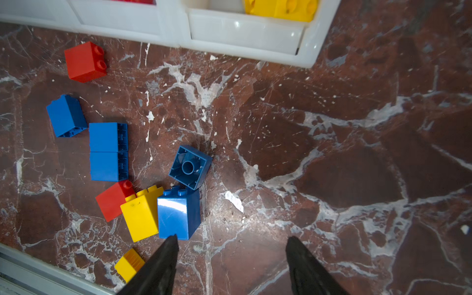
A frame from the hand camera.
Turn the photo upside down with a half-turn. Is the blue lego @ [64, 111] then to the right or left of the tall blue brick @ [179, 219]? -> right
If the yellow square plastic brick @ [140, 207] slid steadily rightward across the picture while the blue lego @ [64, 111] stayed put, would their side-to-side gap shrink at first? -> no
